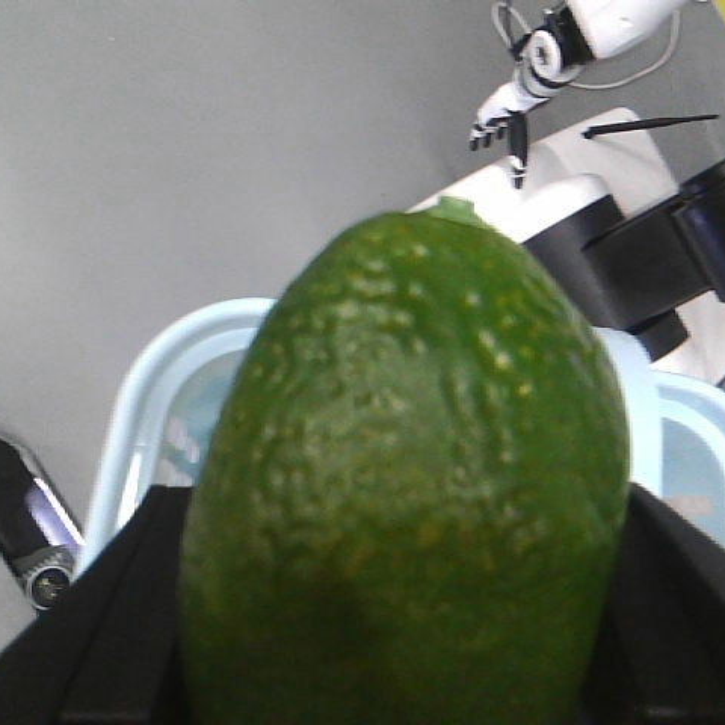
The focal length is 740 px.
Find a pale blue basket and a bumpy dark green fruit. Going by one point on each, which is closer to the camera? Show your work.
Pale blue basket: pixel (123, 438), depth: about 28.6 cm
Bumpy dark green fruit: pixel (408, 438), depth: about 8.2 cm
Compare the depths: 8.2 < 28.6
Closer to the camera: bumpy dark green fruit
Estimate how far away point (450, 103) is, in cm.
140.9
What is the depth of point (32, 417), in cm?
106.8
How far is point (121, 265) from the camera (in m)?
1.15
